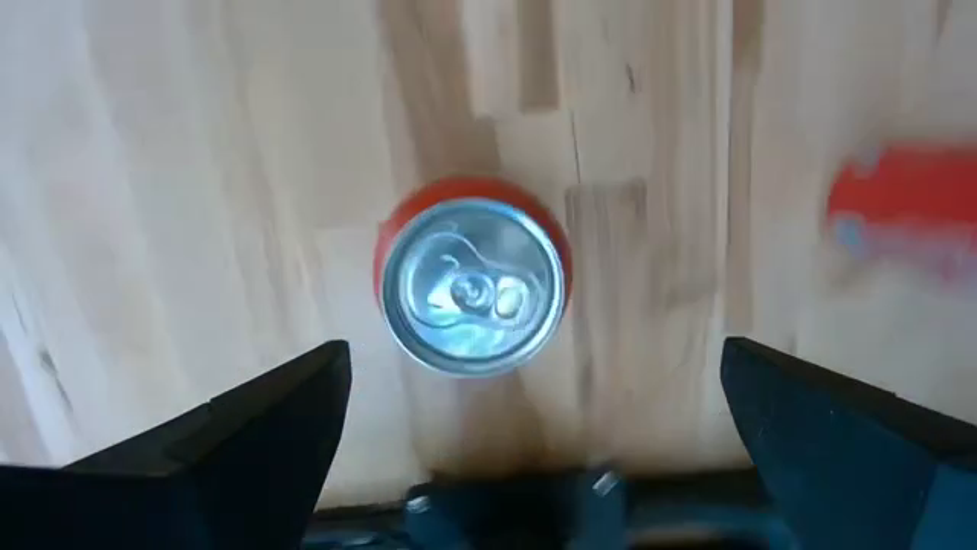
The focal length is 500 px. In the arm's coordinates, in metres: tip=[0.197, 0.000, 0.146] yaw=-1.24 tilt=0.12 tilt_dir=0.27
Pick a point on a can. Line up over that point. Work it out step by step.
Can: pixel (473, 268)
Where the gripper would land: (525, 311)
Offset right in the picture ≈ -0.016 m
Offset up in the picture ≈ 0.013 m
Picture right, in the arm's axes = (cos(yaw), sin(yaw)) = (cos(-1.24), sin(-1.24)) = (0.325, -0.946)
Picture up, in the arm's axes = (-sin(yaw), cos(yaw)) = (0.946, 0.325)
Move = offset right × picture right + offset up × picture up = -0.016 × (0.325, -0.946) + 0.013 × (0.946, 0.325) = (0.007, 0.019) m
New position = tip + move = (0.197, 0.000) + (0.007, 0.019) = (0.204, 0.019) m
Distance to move = √(0.007² + 0.019²) = 0.02025 m
Lined up to begin with (within 0.02 m)? 0.02025 ≥ 0.02, so no
